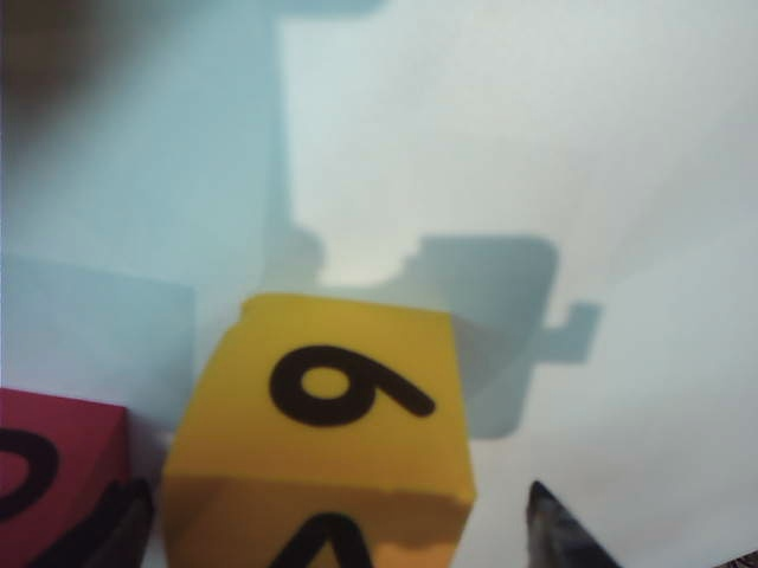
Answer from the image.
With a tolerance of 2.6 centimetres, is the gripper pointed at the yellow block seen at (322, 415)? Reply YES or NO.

YES

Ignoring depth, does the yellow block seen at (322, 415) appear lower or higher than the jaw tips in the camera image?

higher

